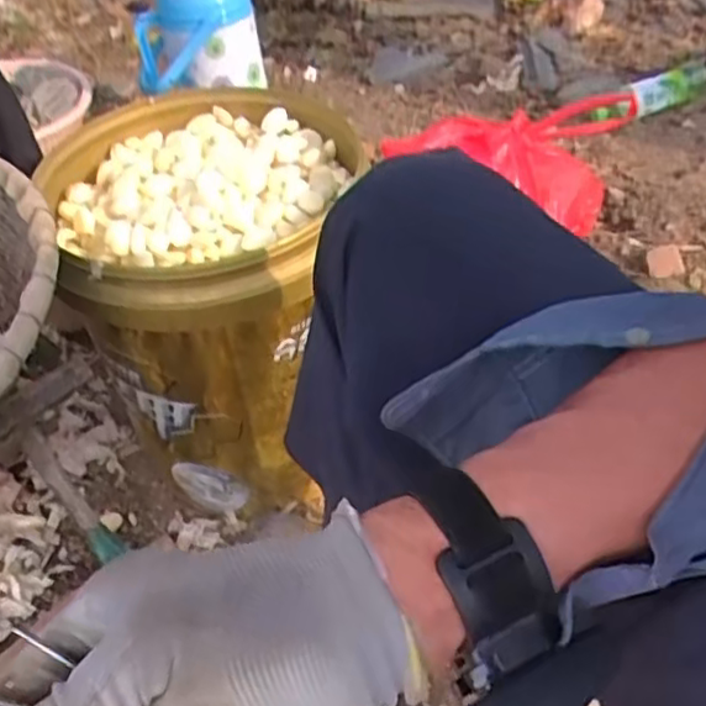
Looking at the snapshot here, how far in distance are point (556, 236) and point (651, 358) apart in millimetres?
113

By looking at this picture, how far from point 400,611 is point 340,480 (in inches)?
9.12

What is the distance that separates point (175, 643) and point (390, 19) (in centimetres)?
219.0

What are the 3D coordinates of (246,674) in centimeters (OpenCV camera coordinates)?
(-3.4, 10.3, 24.7)

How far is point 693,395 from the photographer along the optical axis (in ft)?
0.954

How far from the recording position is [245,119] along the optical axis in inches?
33.10

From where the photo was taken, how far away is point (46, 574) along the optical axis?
33.17 inches

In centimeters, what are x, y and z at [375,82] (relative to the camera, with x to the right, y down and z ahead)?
(5.7, -68.0, 194.5)

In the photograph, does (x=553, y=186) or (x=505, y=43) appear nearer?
(x=553, y=186)

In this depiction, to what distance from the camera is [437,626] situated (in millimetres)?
269

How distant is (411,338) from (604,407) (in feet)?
0.427

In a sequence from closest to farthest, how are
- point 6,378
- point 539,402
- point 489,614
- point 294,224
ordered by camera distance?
point 489,614 → point 539,402 → point 6,378 → point 294,224

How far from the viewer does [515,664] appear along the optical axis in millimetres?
280

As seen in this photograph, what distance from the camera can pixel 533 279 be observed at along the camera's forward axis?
397 millimetres

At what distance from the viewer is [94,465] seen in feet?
3.116

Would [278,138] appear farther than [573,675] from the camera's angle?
Yes

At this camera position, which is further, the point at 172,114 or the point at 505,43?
the point at 505,43

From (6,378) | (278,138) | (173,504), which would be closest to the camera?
(6,378)

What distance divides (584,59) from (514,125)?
1017mm

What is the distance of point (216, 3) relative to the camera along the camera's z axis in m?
1.290

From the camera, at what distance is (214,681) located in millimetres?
245

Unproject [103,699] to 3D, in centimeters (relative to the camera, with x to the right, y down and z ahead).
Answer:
(-7.7, 10.7, 23.9)

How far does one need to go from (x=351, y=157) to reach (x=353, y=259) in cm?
39.6
